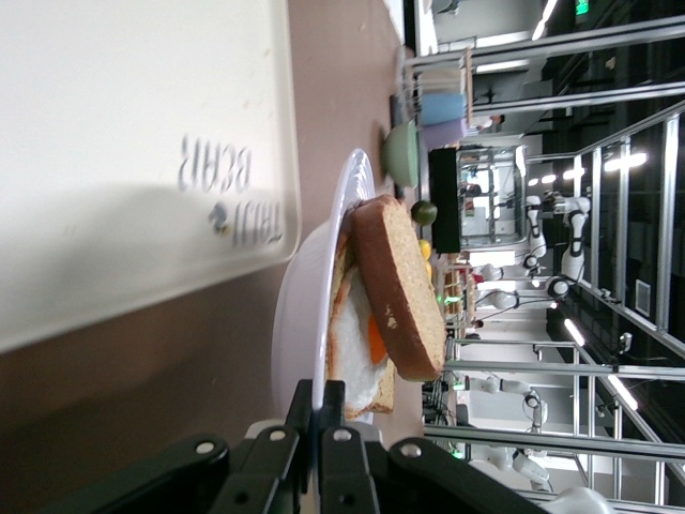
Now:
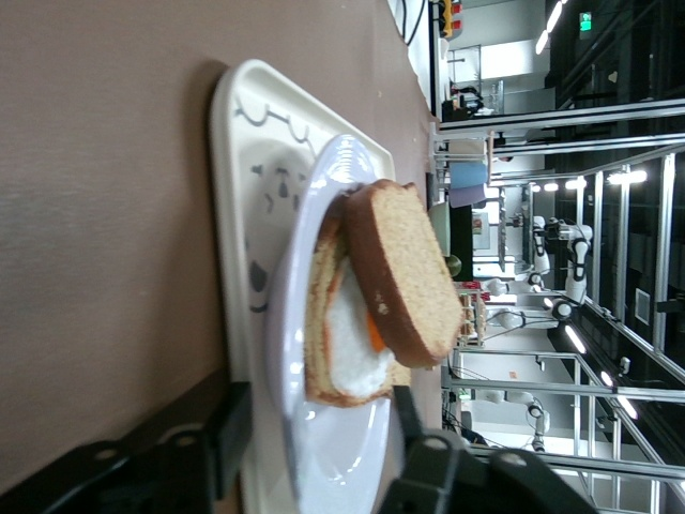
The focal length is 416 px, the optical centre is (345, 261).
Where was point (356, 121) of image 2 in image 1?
out of view
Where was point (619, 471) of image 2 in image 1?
[620, 451]
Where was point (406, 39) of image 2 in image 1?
out of view
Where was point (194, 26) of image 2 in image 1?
out of view
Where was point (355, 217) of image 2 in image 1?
moved
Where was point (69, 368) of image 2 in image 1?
out of view
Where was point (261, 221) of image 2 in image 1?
out of view
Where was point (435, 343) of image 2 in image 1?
moved
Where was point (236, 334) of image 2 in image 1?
out of view
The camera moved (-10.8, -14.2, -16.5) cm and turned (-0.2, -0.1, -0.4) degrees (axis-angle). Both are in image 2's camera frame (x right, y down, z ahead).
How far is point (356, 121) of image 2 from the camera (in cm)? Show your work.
Same point in image 1: out of view, so can't triangulate
Depth ≈ 39.8 cm
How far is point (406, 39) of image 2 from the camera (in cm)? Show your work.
Same point in image 1: out of view, so can't triangulate
Depth ≈ 75.1 cm
